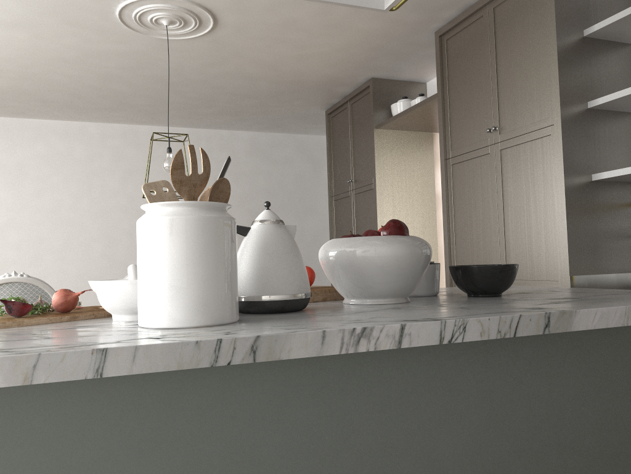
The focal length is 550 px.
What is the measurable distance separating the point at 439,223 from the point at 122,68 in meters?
2.91

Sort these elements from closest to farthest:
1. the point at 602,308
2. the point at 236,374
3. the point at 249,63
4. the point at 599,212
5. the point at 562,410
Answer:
the point at 236,374
the point at 602,308
the point at 562,410
the point at 599,212
the point at 249,63

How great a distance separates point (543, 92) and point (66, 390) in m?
2.78

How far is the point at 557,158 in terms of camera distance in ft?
8.99

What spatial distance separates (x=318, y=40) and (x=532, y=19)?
4.78ft

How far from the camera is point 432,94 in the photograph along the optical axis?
473 cm

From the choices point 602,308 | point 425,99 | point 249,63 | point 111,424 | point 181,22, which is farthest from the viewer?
point 249,63

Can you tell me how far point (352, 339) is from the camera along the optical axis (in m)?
0.82

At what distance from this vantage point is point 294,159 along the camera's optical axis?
21.4ft

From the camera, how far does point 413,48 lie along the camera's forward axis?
402cm

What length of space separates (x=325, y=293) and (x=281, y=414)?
1.85 ft

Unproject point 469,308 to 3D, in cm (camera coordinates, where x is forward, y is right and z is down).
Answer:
(107, 30, 14)

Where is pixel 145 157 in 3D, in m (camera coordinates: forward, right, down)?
(5.91, -1.84, -0.86)

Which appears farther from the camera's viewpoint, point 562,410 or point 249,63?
point 249,63

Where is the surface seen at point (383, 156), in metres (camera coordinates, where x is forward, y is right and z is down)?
(4.61, 0.57, -0.68)

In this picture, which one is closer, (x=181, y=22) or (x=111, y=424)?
(x=111, y=424)

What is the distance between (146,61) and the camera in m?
4.10

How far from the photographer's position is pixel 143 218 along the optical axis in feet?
3.01

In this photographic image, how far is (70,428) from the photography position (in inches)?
29.9

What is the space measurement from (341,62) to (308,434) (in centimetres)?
377

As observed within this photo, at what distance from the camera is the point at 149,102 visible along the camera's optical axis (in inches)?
201

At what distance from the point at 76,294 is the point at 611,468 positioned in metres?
1.16

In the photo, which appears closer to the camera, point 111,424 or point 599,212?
point 111,424
